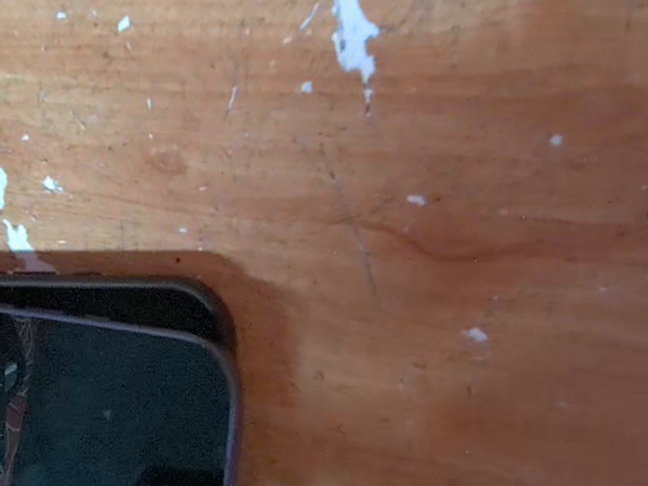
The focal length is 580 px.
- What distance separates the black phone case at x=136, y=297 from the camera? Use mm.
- 120 mm
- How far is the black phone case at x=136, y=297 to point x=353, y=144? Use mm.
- 54 mm
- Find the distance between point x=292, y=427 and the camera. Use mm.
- 130 mm
